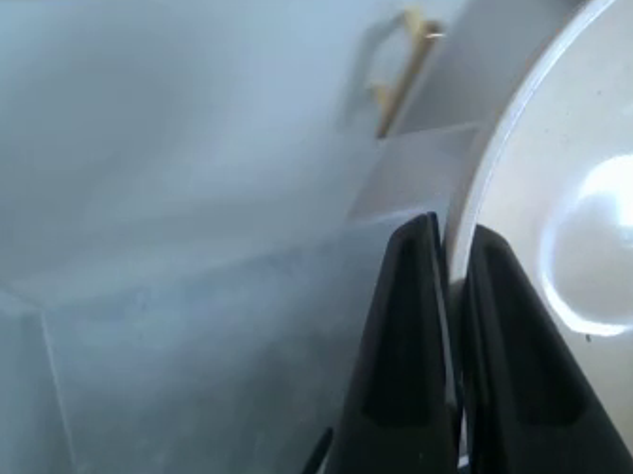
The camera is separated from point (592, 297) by seven inches.
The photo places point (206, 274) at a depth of thirty-eight inches.
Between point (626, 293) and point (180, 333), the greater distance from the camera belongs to point (180, 333).
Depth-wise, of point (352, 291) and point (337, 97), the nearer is point (337, 97).
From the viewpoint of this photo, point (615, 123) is six inches away.
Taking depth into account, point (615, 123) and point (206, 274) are thirty-four inches apart.
